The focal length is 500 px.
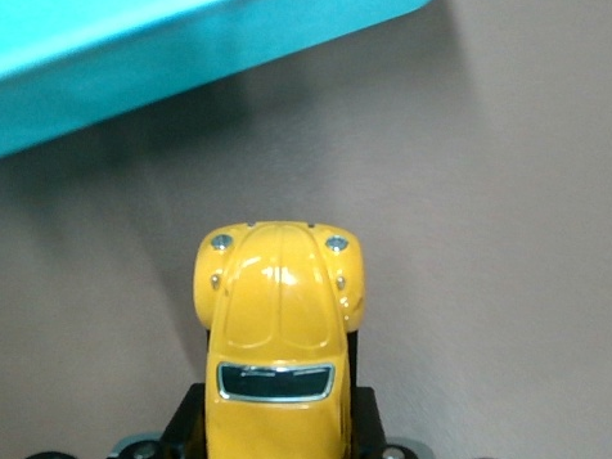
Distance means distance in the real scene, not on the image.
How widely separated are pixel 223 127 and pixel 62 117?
0.059 m

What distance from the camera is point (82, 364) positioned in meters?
0.209

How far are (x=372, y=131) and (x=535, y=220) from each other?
0.079 metres

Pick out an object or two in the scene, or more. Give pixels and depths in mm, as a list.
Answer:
- car (279, 367): 131 mm

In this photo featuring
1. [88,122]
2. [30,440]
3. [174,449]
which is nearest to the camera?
[174,449]

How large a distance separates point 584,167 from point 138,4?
7.59 inches

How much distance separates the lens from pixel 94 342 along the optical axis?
0.208 m

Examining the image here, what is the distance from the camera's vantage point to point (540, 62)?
203 mm

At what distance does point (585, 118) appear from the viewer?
8.09 inches

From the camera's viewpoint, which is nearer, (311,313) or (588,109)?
(311,313)

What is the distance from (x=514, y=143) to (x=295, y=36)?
102 mm

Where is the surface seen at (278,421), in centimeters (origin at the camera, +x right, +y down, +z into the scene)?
(-0.7, 5.0, 12.8)

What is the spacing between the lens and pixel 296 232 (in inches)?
5.59

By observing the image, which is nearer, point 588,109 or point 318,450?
point 318,450

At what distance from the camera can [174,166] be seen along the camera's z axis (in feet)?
0.663

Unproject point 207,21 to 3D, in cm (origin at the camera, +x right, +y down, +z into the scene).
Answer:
(-2.3, -4.8, 11.5)

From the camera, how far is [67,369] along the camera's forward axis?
0.686ft

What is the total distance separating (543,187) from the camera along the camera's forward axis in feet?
0.682
